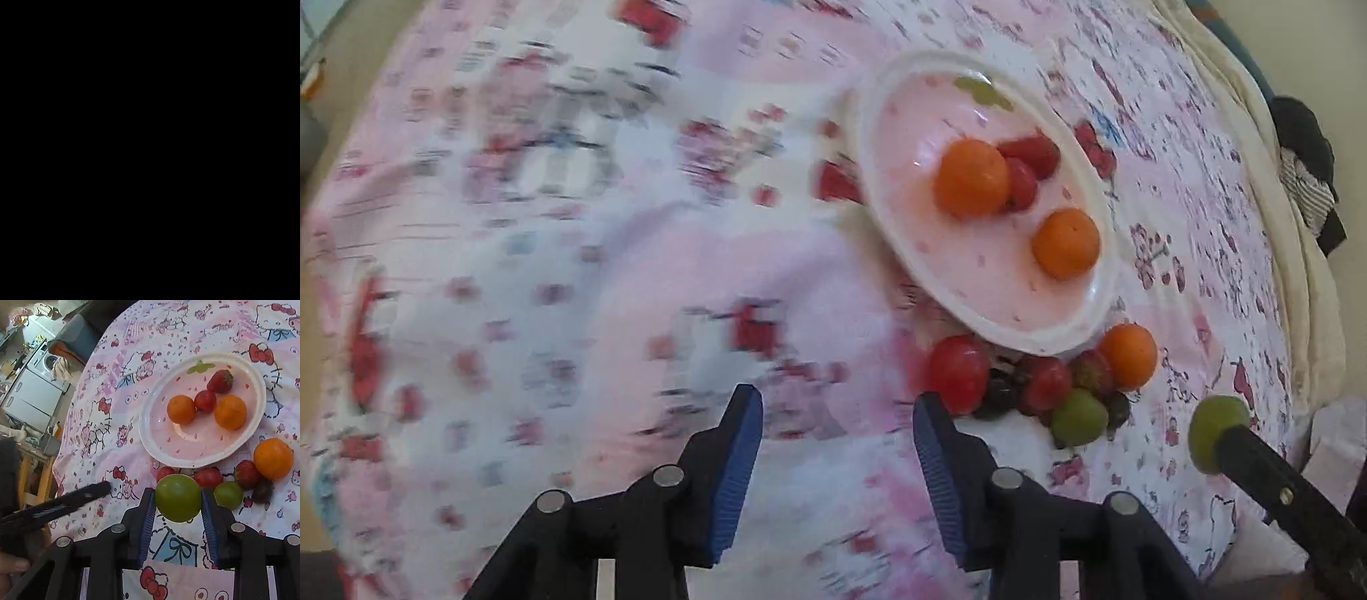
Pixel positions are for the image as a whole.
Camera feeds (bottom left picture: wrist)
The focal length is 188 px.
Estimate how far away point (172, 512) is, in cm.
11.3
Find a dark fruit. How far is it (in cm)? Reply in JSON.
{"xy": [263, 490], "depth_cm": 17.0}
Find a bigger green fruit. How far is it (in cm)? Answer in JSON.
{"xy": [178, 498], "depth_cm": 11.2}
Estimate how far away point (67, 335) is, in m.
0.453
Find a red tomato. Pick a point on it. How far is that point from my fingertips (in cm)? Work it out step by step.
Where the fingertips would meet: at (179, 497), depth ≈ 12.9 cm
Red tomato: at (205, 401), depth ≈ 25.4 cm
Forward = object depth − fingertip depth = 25.4 − 12.9 = 12.5 cm
Right of the fingertips ≈ 3.8 cm
Down from the fingertips ≈ -9.8 cm
Straight-line distance = √(forward² + right² + down²) = √(12.5² + 3.8² + (-9.8)²) = 16.3 cm
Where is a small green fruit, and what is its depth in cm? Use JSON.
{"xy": [228, 495], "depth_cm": 18.2}
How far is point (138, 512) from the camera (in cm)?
9.0
